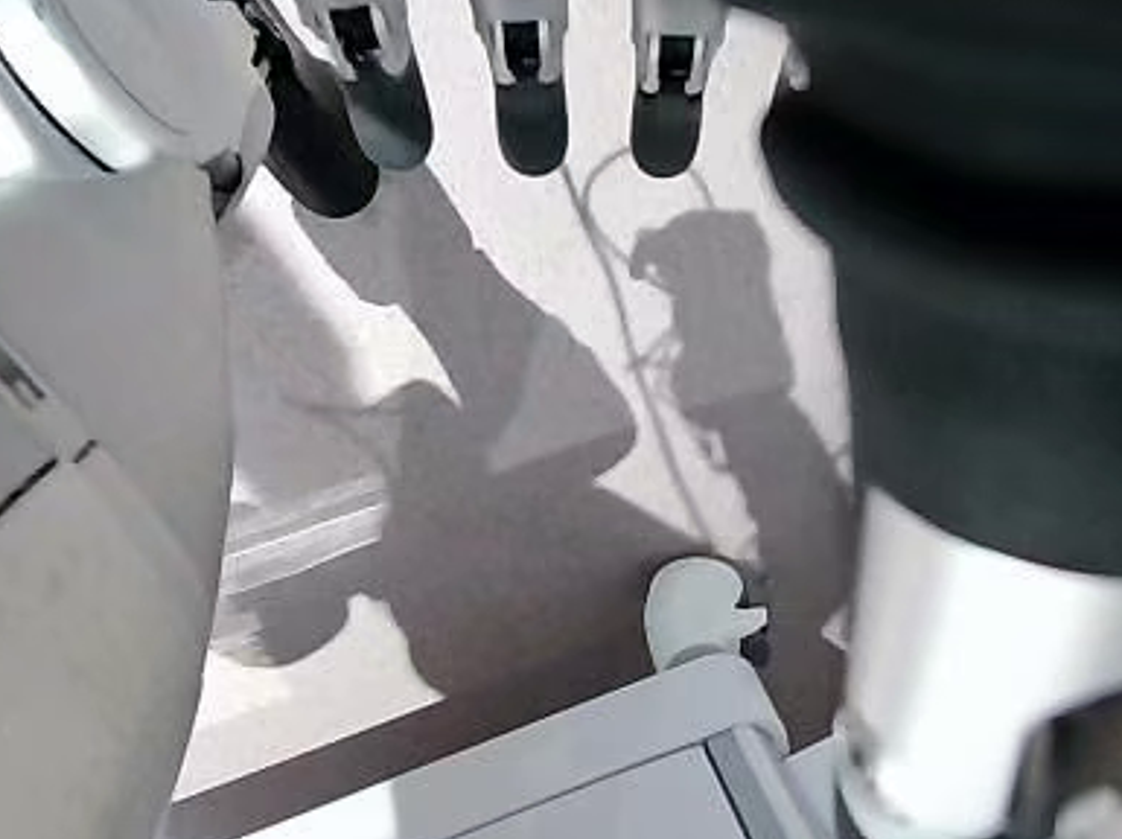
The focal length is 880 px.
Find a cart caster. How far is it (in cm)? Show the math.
Location: (692, 610)
Endpoints: (645, 620), (742, 599)
Size in the image = sqrt((742 - 645)^2 + (620 - 599)^2) = 99 px
Actual size ≈ 9.0 cm
Distance = focal length * actual size / size in the image = 880 * 9.0 / 99 = 80.0 cm
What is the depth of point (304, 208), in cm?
65.5
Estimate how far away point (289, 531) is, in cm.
74.5
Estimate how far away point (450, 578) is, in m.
0.78
